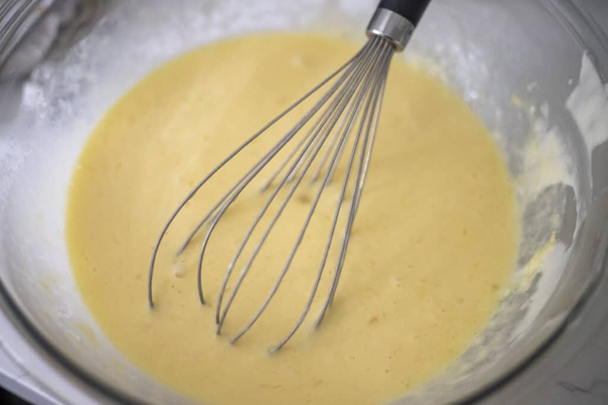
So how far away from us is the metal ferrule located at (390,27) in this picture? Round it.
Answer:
It's roughly 46cm from the lens.
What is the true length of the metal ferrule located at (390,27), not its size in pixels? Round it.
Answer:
Around 2cm, longest side.
